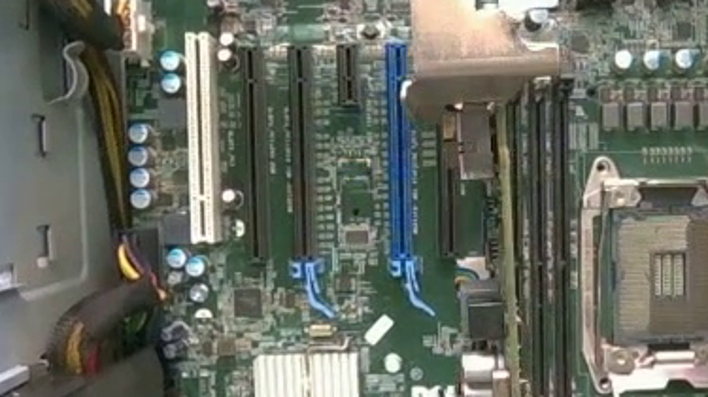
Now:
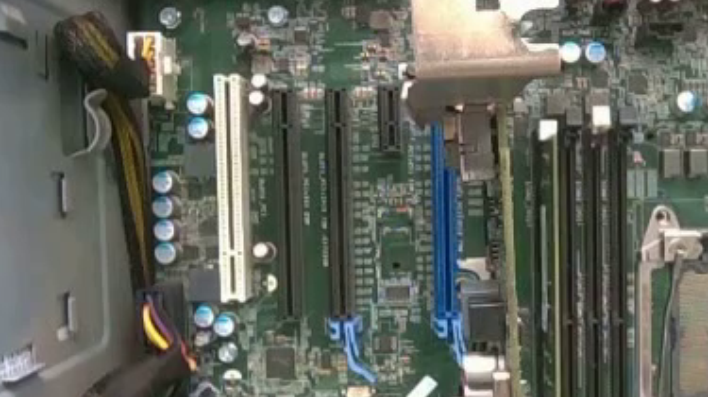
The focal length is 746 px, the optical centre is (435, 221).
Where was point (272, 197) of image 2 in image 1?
[240, 148]
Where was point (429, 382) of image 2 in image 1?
[386, 321]
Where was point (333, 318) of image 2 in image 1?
[295, 259]
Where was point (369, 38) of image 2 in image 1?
[329, 1]
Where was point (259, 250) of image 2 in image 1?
[227, 196]
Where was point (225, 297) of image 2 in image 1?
[196, 239]
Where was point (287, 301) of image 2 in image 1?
[254, 245]
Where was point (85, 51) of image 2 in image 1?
[62, 3]
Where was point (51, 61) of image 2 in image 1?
[32, 14]
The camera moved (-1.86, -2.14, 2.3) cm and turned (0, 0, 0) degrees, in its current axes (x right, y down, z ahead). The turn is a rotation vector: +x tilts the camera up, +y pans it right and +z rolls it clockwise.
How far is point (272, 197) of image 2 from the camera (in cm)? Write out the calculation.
Same point in image 1: (240, 148)
Lens distortion: small
With the camera's turn undone = (240, 148) rotated by (0, 0, 0) degrees = (240, 148)
Disparity in y = 148 − 197 = -49 px
Pixels from centre = 148 − 221 = -73 px
Depth = (focal length × move down − pixels from centre × move ahead) ÷ disparity = (746 × (-2.14) − (-73) × 2.3) ÷ (-49) = (-1596.44 − (-167.9)) ÷ (-49) = -1428.54 ÷ (-49) = 29.2 cm
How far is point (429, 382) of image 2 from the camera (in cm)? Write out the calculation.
Same point in image 1: (386, 321)
Lens distortion: small
With the camera's turn undone = (386, 321) rotated by (0, 0, 0) degrees = (386, 321)
Disparity in y = 321 − 382 = -61 px
Pixels from centre = 321 − 221 = 100 px
Depth = (focal length × move down − pixels from centre × move ahead) ÷ disparity = (746 × (-2.14) − 100 × 2.3) ÷ (-61) = (-1596.44 − 230) ÷ (-61) = -1826.44 ÷ (-61) = 29.9 cm
